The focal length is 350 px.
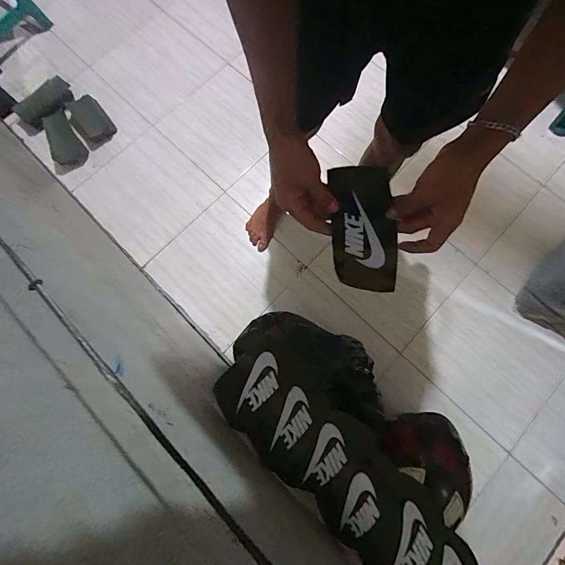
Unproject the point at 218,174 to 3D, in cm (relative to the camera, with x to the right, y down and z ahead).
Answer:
(-23.6, -40.4, 124.0)

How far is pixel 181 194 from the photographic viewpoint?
1.230 meters

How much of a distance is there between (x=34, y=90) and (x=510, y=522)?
2094 mm

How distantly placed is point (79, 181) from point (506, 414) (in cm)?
159.5

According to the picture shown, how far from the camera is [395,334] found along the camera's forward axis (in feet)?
3.790

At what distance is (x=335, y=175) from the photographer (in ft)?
1.531

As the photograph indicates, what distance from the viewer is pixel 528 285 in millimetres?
1162

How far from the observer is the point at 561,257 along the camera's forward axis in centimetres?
113.6

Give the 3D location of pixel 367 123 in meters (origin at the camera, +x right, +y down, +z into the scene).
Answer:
(0.310, -0.591, 1.241)

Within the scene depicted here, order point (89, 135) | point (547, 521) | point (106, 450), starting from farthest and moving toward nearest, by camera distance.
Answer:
1. point (89, 135)
2. point (547, 521)
3. point (106, 450)

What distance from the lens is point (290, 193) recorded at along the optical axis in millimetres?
431

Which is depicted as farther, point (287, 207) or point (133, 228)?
point (133, 228)

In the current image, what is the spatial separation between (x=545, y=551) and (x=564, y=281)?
2.445 ft

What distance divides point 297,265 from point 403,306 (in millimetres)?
369

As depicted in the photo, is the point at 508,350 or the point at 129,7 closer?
the point at 508,350

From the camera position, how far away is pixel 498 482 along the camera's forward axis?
42.51 inches

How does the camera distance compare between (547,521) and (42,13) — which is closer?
(547,521)

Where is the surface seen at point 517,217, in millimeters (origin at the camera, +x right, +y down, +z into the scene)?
(834, -243, 1260)

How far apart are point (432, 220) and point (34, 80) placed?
1563 millimetres

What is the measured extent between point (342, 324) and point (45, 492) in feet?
3.368

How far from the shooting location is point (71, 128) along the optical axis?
1.191m

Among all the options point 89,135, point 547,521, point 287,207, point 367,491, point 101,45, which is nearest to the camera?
point 287,207

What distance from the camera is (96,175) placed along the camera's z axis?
120.7cm
